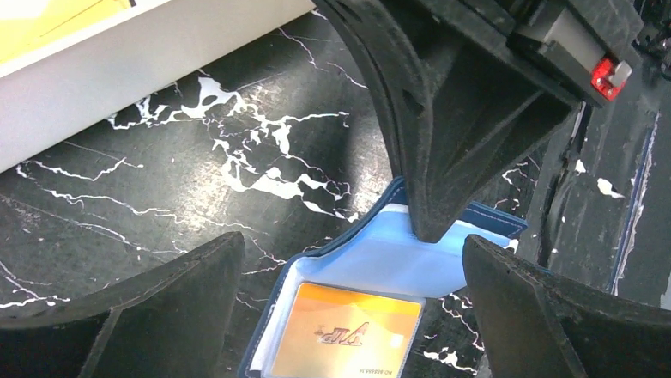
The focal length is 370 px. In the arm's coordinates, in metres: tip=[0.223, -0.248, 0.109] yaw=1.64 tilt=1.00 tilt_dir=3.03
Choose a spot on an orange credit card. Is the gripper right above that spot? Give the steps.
Orange credit card: at (349, 328)
Where the gripper would land: (342, 242)
Offset right in the image ≈ 0.015 m
Offset up in the image ≈ -0.048 m
Image right, in the arm's axes = (cos(yaw), sin(yaw)) = (cos(1.64), sin(1.64)) = (-0.069, 0.998)
Image up, in the arm's axes = (-sin(yaw), cos(yaw)) = (-0.998, -0.069)
Move = offset right · image right + offset up · image up = 0.015 · (-0.069, 0.998) + (-0.048) · (-0.998, -0.069) = (0.047, 0.018) m
Goal = tip + move = (0.223, -0.248) + (0.047, 0.018) = (0.270, -0.230) m
Distance to move = √(0.047² + 0.018²) = 0.050 m
Lined up (within 0.02 m)? 0.050 ≥ 0.02, so no
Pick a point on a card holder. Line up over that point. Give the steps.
Card holder: at (375, 261)
Where the gripper would land: (342, 242)
Offset right in the image ≈ 0.016 m
Offset up in the image ≈ -0.009 m
Image right, in the arm's axes = (cos(yaw), sin(yaw)) = (cos(1.64), sin(1.64)) = (-0.069, 0.998)
Image up, in the arm's axes = (-sin(yaw), cos(yaw)) = (-0.998, -0.069)
Move = offset right · image right + offset up · image up = 0.016 · (-0.069, 0.998) + (-0.009) · (-0.998, -0.069) = (0.008, 0.017) m
Goal = tip + move = (0.223, -0.248) + (0.008, 0.017) = (0.231, -0.231) m
Distance to move = √(0.008² + 0.017²) = 0.019 m
Already lined up (within 0.02 m)? 0.019 < 0.02, so yes
